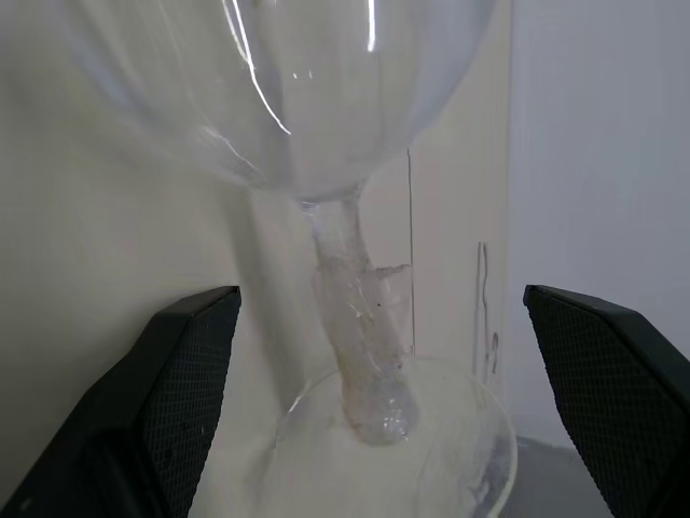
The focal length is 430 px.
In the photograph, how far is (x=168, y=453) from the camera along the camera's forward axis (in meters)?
0.06

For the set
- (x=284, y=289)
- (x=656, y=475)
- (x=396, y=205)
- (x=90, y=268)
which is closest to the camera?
(x=656, y=475)

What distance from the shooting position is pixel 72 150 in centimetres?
7.9

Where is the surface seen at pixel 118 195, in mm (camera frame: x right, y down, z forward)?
(-46, -14, 87)

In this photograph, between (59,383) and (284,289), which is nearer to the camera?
(59,383)

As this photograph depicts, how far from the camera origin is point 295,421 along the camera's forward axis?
15.4cm

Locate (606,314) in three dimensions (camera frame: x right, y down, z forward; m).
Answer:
(0.047, 0.009, 0.074)

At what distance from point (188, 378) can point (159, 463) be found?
0.046 feet

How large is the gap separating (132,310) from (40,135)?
3.8cm

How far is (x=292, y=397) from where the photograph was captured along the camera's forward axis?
151mm

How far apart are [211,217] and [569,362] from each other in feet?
0.29

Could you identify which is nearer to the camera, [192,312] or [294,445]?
[192,312]

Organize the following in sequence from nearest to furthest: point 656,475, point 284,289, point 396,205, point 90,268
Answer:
1. point 656,475
2. point 90,268
3. point 284,289
4. point 396,205

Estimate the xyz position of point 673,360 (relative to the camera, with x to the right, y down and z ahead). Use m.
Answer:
(0.051, 0.015, 0.064)

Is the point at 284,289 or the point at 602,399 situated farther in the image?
the point at 284,289

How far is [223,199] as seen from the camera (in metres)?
0.11

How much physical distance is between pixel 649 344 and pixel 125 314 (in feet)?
0.32

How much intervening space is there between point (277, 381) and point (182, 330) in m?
0.08

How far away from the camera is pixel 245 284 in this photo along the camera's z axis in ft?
0.41

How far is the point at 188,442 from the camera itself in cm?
7.0

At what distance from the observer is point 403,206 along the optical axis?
235 millimetres

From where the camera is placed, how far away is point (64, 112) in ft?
0.25

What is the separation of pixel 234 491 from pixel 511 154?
1.751ft
